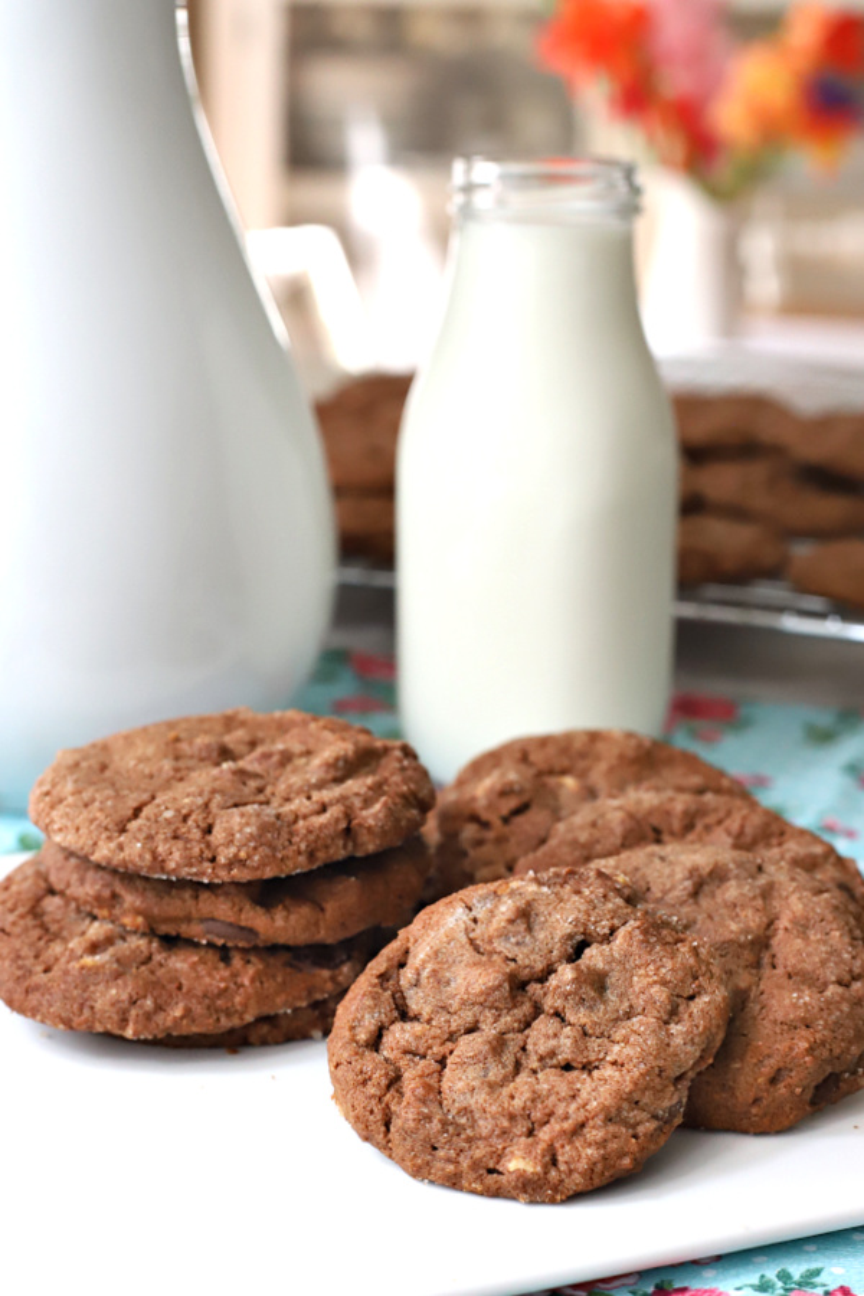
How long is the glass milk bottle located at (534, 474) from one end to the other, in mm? 137 mm
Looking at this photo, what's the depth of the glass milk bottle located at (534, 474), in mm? 541 mm
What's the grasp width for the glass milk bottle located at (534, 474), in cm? 6.5 cm
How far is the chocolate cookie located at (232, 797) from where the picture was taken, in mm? 443 mm
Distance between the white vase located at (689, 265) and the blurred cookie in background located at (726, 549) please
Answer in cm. 52.0 cm
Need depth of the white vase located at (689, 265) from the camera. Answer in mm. 1123 mm
